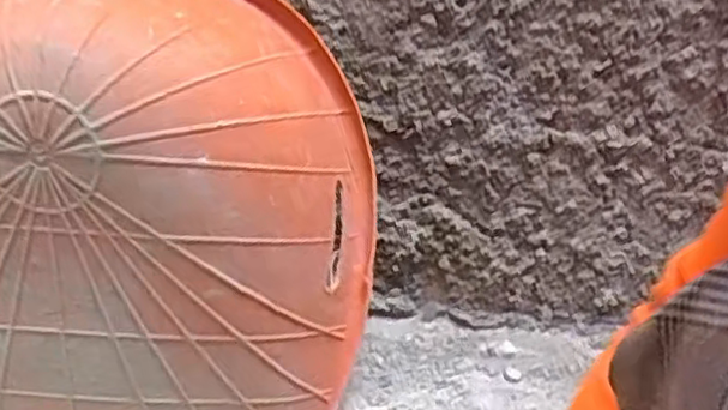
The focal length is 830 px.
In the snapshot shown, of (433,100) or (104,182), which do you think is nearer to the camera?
(104,182)

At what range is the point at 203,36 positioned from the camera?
0.61 m

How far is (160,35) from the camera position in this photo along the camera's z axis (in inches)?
23.47

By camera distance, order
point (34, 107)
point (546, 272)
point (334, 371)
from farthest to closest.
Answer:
point (546, 272)
point (334, 371)
point (34, 107)

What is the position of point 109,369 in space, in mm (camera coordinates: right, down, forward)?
(-195, 127, 646)

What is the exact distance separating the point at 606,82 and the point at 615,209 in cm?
12.2

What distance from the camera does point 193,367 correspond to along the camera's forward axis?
0.65m

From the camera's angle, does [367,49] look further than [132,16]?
Yes

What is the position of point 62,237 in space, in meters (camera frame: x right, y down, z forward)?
(-0.213, 0.023, 0.598)

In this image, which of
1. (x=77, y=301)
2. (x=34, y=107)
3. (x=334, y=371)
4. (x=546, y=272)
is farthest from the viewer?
(x=546, y=272)

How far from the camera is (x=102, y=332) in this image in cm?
63.0

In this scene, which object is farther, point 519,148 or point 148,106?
point 519,148

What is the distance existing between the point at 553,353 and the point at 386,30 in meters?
0.35

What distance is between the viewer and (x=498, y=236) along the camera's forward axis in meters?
0.79

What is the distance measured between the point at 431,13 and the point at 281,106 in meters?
0.18

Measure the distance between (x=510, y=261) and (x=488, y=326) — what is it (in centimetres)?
7.3

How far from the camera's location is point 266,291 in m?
0.63

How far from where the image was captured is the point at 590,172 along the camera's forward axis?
2.487 ft

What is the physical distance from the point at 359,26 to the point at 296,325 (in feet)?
0.87

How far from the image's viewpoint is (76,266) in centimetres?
60.7

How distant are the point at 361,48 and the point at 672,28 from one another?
268mm

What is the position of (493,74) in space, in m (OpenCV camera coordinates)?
(0.114, -0.115, 0.731)

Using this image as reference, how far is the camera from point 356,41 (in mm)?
731
